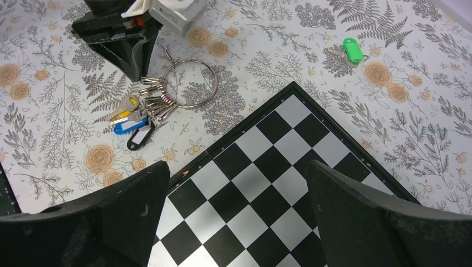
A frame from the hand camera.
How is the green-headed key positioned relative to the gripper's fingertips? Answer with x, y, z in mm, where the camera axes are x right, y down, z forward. (178, -167, 231)
